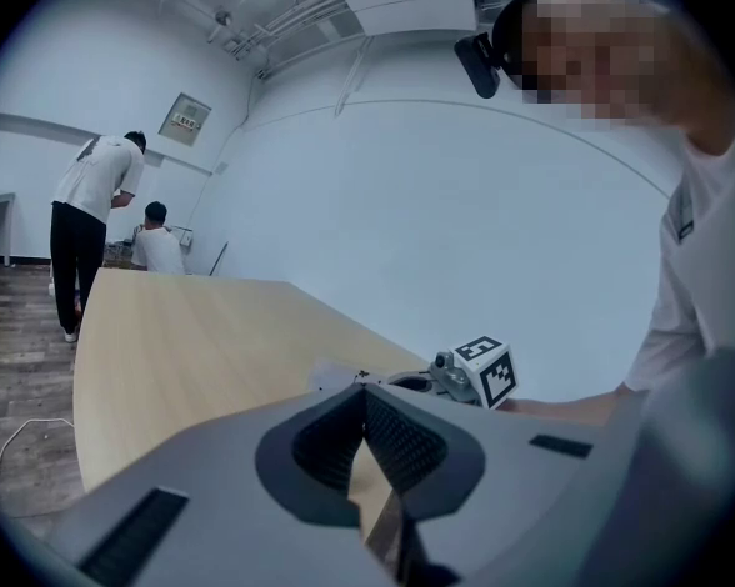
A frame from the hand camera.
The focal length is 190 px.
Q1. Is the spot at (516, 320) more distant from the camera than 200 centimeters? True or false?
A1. False.

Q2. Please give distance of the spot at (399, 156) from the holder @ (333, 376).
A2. Around 111.8 centimeters.

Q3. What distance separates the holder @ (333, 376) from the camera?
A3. Around 20.8 centimeters.

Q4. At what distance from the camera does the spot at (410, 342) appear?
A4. Around 89.9 centimeters.

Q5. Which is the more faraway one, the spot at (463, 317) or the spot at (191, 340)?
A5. The spot at (463, 317).

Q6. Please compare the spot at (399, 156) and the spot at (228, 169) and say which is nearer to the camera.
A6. The spot at (399, 156).

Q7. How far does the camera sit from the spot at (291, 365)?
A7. Around 46.0 centimeters.

